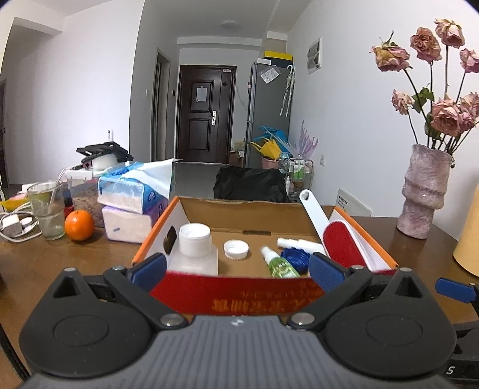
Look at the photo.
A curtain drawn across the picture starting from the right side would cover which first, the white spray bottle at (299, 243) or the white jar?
the white spray bottle

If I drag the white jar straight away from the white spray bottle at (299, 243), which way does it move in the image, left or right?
left

